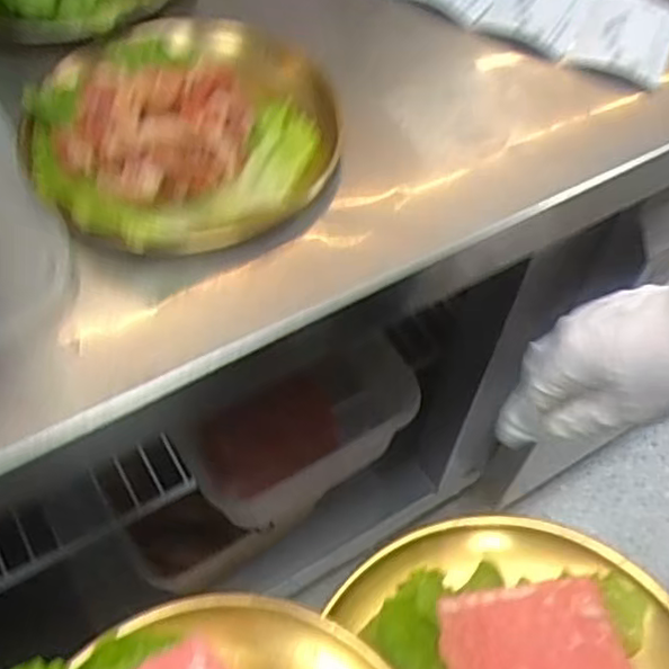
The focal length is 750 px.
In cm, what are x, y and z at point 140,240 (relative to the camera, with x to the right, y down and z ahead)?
(-9.0, -4.4, 34.5)

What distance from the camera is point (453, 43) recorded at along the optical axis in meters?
0.486

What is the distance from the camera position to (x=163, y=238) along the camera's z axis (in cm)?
34.4

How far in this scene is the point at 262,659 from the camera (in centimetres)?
29.6

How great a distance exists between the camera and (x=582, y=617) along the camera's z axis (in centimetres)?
29.4

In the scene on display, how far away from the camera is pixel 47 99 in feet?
1.262

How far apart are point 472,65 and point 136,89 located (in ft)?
0.772

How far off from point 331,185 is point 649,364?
0.186 metres

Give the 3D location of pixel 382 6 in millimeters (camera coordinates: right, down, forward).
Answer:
(32, -219, 495)

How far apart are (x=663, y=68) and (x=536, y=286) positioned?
187 millimetres

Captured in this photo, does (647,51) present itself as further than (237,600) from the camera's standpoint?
Yes

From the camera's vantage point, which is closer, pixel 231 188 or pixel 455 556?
pixel 455 556

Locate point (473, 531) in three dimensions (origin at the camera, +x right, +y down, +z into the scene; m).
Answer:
(0.061, 0.086, 0.326)

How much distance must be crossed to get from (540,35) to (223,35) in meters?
0.192

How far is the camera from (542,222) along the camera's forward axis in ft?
1.339

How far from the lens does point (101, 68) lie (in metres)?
0.386

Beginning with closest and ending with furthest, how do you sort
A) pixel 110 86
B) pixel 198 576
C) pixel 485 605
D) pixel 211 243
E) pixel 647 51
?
pixel 485 605
pixel 211 243
pixel 110 86
pixel 647 51
pixel 198 576

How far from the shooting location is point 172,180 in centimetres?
35.5

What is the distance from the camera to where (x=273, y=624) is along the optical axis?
303mm

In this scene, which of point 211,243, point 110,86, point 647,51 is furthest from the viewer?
point 647,51

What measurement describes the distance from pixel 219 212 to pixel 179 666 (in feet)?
0.653

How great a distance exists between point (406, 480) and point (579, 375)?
1.911 ft

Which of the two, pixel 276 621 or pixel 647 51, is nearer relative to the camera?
pixel 276 621
